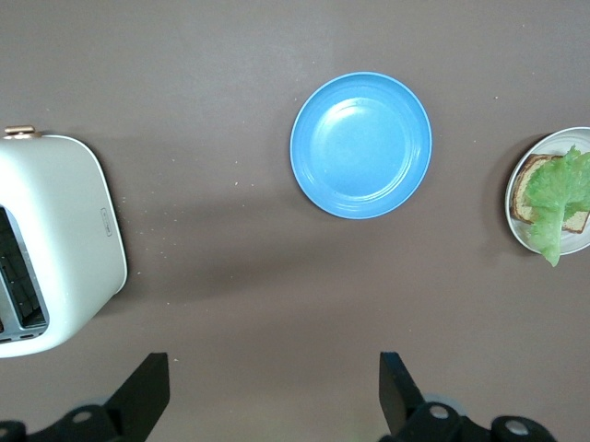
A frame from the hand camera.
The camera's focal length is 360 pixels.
* **wrist-cam vertical offset from the gripper's centerline to the blue plate @ column 361, row 135:** up by 157 millimetres
* **lateral correction for the toaster @ column 62, row 252:** left
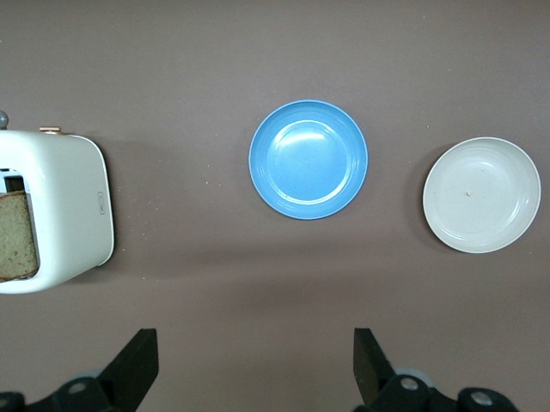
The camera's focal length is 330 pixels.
* **wrist-cam vertical offset from the gripper's centerline to the blue plate @ column 308, row 158:** up by 114 millimetres
* **lateral correction for the blue plate @ column 308, row 158:** right
